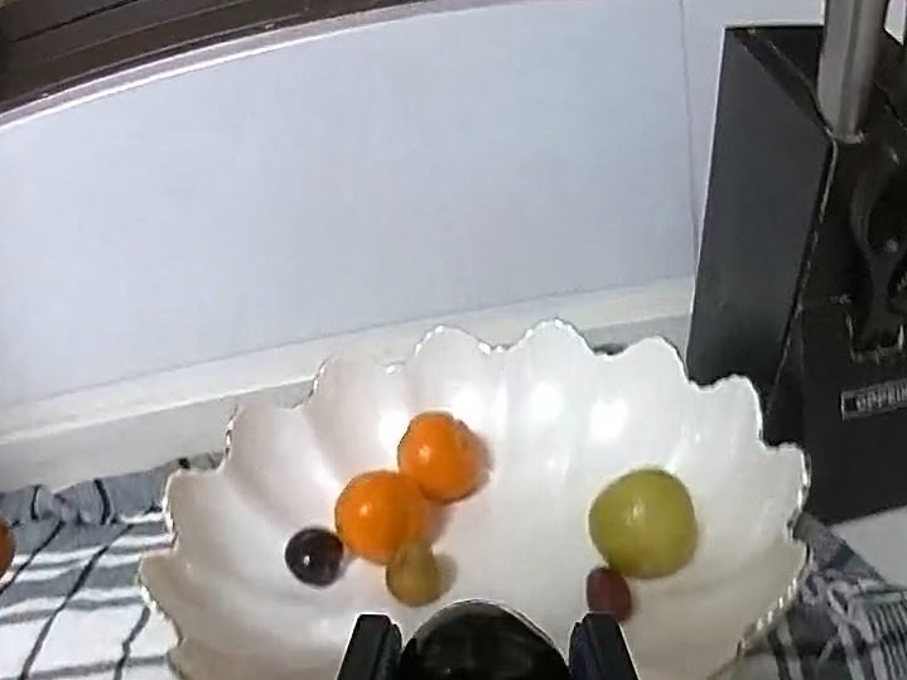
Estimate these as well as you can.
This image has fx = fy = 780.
In reality, the green fruit at column 645, row 524 is 1.8 inches wide.
As for the bowl at column 560, row 415 and the green fruit at column 645, row 524, the farther away is the bowl.
The knife block at column 777, row 255 has a depth from the camera of 12.5 inches.
